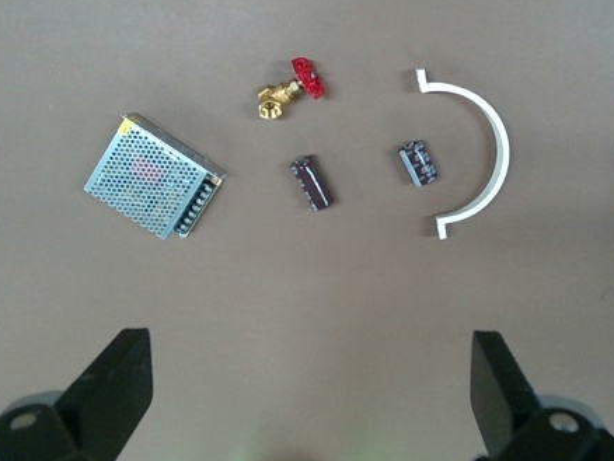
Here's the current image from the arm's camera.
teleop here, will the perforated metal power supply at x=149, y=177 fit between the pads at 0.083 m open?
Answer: nope
